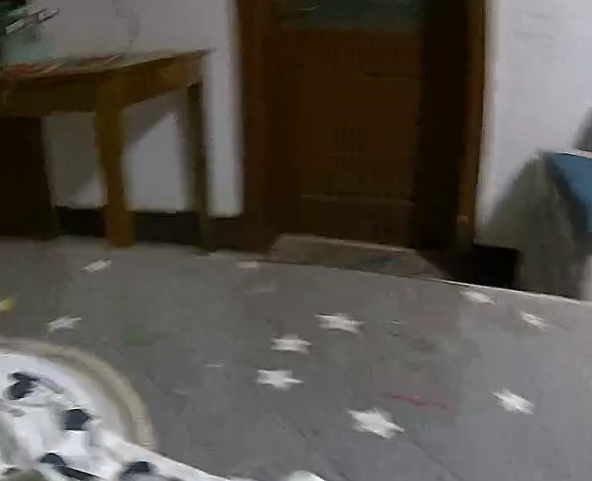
**How far back from the lens is the point at x=396, y=8 in centimeters? No need to be exact. Tell me briefly.**
218cm, roughly.

**What's the range from the camera to the point at x=315, y=104 in centimeters? No need to be exact. Tell me briefly.**
Looks like 233cm.

**For this image, determine the depth of the point at x=484, y=157. I need it in centimeters. No need to be exact. Tell me briefly.**
Estimated at 206cm.

**Roughly how far is the point at x=448, y=196 from the point at x=315, y=234 in the actual scene in centimeters? No need to be exact. Tell me briefly.**
Best guess: 55cm.

